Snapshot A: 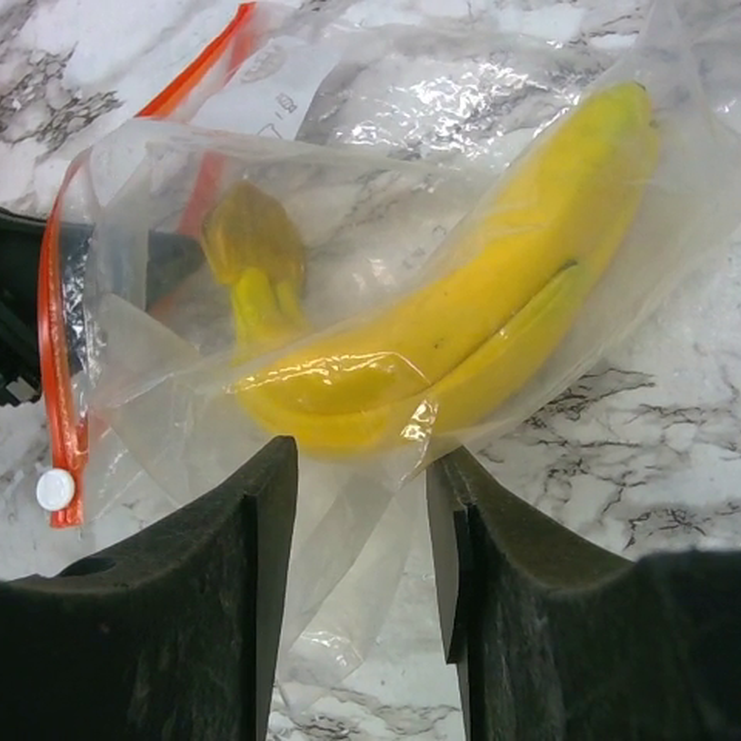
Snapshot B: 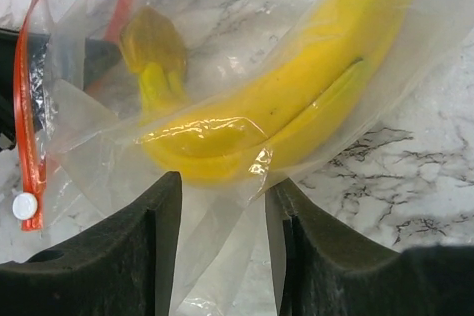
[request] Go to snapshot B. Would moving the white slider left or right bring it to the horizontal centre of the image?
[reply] right
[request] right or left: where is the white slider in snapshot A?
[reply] left
